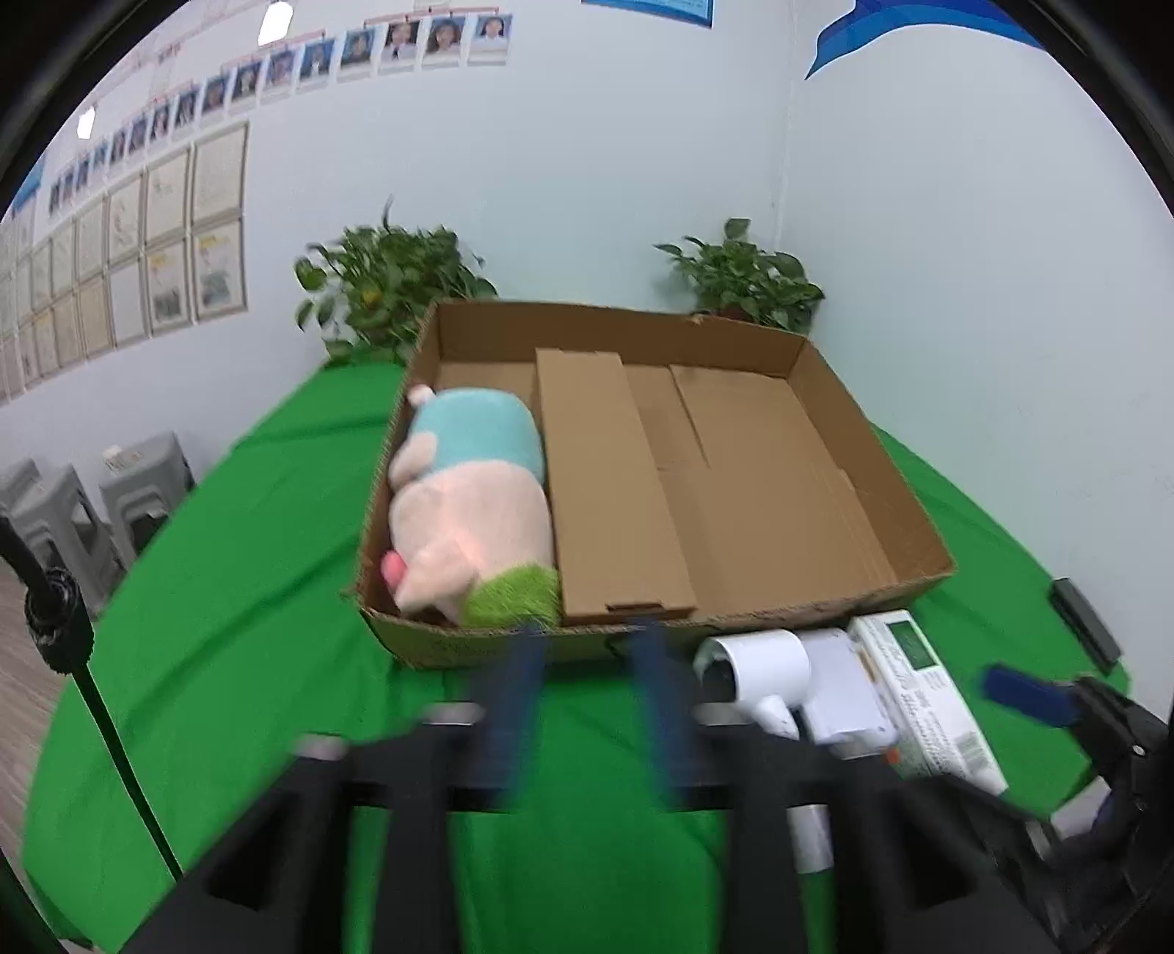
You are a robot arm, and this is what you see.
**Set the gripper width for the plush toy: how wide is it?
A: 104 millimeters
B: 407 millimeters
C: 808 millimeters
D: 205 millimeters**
A

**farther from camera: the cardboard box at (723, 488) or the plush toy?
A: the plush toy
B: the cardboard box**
B

